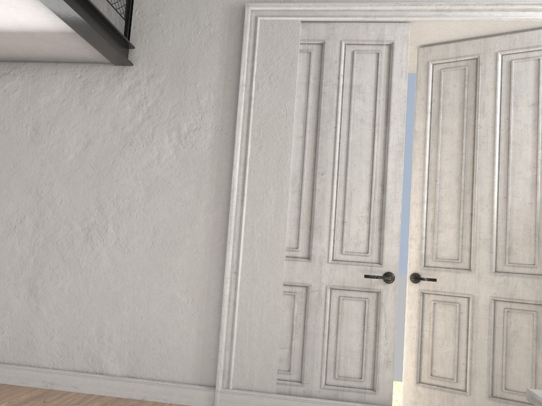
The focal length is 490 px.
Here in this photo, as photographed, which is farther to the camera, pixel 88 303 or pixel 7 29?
pixel 88 303

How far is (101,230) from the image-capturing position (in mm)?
3662

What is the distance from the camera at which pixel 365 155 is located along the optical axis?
3.50 metres

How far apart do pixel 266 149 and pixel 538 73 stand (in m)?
1.99

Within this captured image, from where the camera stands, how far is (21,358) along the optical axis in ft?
11.9

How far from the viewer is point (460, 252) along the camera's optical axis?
141 inches

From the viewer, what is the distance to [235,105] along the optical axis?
3630mm

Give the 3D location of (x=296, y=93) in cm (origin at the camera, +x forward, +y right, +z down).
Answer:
(362, 19, -81)

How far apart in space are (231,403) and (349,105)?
226 centimetres

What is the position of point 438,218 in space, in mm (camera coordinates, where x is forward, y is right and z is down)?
(3694, 1258, 115)

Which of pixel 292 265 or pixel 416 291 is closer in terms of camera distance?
pixel 292 265

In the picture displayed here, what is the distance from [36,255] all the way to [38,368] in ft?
2.72

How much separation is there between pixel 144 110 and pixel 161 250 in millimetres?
1068

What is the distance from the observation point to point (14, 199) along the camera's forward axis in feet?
12.4

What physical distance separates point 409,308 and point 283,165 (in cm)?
144

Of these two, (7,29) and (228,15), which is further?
(228,15)

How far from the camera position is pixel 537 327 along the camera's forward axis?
10.7ft

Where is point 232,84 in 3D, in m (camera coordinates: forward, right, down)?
(3.65, -0.28, -0.88)

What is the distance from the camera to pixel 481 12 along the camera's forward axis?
3.46 meters

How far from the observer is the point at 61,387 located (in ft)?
11.6

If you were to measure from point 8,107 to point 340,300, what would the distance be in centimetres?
297
